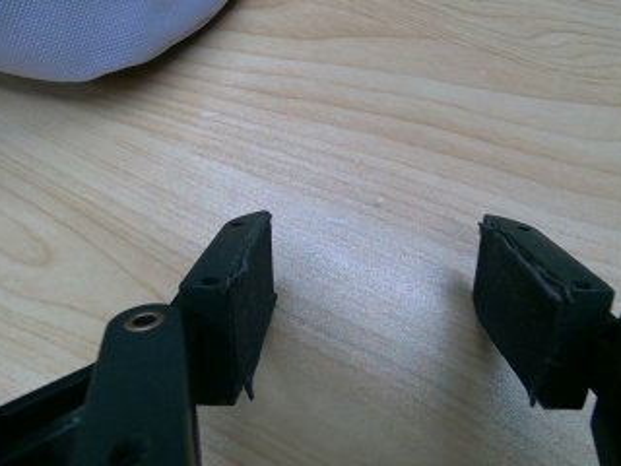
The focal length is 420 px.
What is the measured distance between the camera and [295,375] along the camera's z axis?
3.84 inches

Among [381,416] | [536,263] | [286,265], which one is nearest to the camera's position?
[536,263]

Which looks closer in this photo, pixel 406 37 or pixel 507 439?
pixel 507 439

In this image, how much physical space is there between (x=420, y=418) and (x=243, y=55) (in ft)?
0.43

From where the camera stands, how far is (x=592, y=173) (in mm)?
121

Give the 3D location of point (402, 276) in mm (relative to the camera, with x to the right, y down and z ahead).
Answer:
(24, 11, 108)

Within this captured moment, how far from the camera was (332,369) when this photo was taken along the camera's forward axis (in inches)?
3.84

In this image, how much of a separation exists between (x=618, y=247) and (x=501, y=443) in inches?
2.48

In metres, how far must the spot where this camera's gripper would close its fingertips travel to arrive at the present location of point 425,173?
0.03

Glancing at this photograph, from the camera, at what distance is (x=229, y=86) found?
0.15 meters

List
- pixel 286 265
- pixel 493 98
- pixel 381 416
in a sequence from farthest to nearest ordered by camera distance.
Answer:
pixel 493 98 → pixel 286 265 → pixel 381 416

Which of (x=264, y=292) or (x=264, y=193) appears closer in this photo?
(x=264, y=292)

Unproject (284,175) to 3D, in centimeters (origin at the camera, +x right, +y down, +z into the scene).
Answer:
(-0.8, -1.7, 12.6)

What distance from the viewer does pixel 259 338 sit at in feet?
0.26

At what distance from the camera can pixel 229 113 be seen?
140 mm

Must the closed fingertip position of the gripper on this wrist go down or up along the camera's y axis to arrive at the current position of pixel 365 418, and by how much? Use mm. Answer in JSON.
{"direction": "down", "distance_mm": 32}

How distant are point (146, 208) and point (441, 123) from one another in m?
0.09

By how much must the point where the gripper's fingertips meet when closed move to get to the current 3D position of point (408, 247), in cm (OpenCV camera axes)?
(1.0, -0.5, 0.1)

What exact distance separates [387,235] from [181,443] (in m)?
0.08

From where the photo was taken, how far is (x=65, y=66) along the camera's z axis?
0.419ft

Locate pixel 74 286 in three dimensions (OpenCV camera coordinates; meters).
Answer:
(-0.060, 0.014, 0.112)

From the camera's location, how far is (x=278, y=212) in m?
0.12

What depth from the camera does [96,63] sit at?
12.9 cm

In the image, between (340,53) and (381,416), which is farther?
(340,53)

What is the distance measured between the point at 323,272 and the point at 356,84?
7.1cm

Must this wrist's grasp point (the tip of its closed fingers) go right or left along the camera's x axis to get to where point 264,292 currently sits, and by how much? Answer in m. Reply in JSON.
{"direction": "left", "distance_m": 0.026}
